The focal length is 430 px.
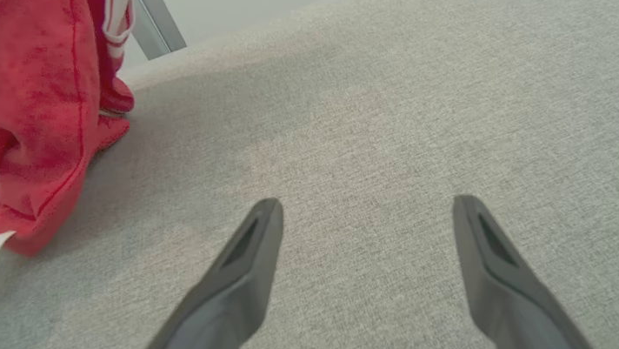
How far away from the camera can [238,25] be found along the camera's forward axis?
782 mm

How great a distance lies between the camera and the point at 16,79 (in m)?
0.22

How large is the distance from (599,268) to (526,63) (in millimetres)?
151

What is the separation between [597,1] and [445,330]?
288 millimetres

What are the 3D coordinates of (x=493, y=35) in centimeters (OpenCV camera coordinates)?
(13.2, -10.0, 29.8)

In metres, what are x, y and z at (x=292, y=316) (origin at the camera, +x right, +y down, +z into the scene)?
(-0.007, 0.061, 0.186)

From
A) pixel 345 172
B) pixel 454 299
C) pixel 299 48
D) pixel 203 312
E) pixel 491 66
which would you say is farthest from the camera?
pixel 299 48

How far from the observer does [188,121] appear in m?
0.32

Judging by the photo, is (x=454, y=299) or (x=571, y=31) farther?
(x=571, y=31)

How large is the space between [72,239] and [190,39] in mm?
597

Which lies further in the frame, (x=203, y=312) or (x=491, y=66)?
(x=491, y=66)

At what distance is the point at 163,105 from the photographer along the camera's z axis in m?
0.35

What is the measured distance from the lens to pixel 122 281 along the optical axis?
225 millimetres

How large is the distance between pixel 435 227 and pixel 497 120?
8.2 centimetres

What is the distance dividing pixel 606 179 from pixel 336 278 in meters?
0.13

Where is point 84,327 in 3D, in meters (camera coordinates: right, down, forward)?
(-0.106, 0.073, 0.212)

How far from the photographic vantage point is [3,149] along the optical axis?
25.2 cm

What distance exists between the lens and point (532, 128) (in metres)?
0.22

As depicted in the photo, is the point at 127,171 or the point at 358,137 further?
the point at 127,171

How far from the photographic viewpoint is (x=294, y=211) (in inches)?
8.88

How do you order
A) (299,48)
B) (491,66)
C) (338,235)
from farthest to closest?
1. (299,48)
2. (491,66)
3. (338,235)

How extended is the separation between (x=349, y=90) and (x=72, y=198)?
0.18 metres

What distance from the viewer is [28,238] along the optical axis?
0.787 feet
